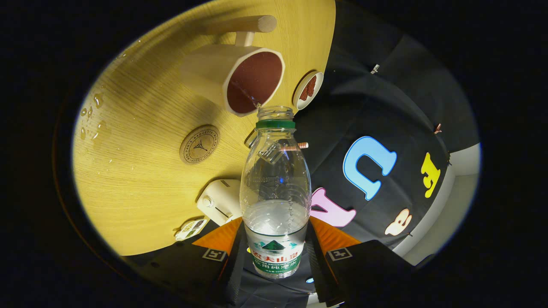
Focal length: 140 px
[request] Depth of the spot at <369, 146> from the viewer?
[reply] 64.9 cm
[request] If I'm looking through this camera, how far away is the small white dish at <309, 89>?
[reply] 49.3 cm
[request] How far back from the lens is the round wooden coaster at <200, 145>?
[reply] 23.8 cm
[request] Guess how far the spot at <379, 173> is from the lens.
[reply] 62.8 cm
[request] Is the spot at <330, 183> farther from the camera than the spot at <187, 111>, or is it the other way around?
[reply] the spot at <330, 183>
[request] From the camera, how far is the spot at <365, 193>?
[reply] 62.9 cm
